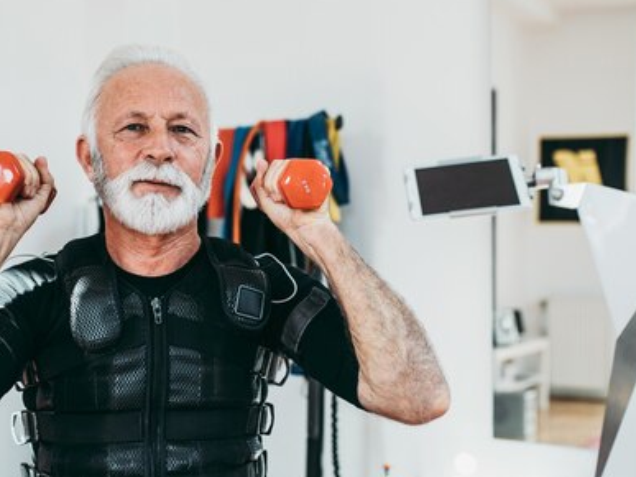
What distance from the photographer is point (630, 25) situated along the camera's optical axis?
8.75 ft

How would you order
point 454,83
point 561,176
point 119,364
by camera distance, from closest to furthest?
1. point 119,364
2. point 561,176
3. point 454,83

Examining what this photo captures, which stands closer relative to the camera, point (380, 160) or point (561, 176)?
point (561, 176)

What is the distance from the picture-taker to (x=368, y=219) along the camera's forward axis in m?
2.95

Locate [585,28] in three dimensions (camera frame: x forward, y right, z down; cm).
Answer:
(271, 78, -61)

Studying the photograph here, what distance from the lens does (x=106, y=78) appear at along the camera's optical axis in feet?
5.62

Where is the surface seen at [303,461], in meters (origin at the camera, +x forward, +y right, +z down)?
(3.07, -0.05, 0.77)

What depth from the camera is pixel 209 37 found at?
11.0 ft

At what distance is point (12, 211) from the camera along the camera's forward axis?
1.40 metres

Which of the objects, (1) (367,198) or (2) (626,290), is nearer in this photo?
(2) (626,290)

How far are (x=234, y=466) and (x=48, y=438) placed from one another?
0.32m

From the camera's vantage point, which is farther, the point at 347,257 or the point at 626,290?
the point at 626,290

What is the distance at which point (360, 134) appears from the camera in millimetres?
2962

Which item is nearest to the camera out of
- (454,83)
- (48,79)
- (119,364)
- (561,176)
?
(119,364)

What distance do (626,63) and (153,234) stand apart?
1673 mm

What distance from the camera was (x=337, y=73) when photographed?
119 inches

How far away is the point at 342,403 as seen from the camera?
2.95 m

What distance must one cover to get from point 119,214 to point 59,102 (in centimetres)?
191

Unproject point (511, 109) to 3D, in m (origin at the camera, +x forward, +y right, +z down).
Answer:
(2.72, 0.57, -0.38)

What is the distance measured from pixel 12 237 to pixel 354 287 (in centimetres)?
56

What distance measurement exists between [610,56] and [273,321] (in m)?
1.56

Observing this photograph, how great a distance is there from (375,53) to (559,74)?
59cm

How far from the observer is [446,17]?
280 cm
